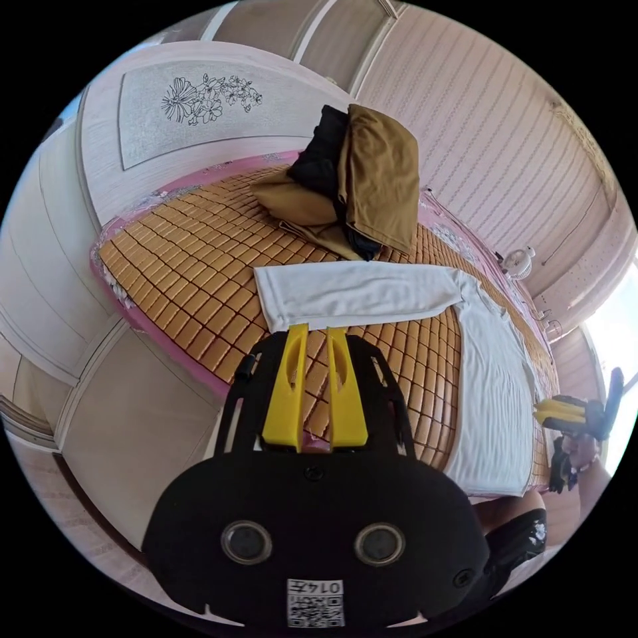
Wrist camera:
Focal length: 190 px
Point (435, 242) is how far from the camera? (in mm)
That's 649 millimetres.
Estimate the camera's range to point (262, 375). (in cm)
8.3 centimetres or so.
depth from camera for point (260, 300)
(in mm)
I'd estimate 276 millimetres.
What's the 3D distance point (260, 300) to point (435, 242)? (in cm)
They're about 74.7 centimetres apart.
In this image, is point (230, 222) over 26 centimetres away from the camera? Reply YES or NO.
YES
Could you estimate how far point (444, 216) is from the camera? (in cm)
It's roughly 107.3 centimetres from the lens.
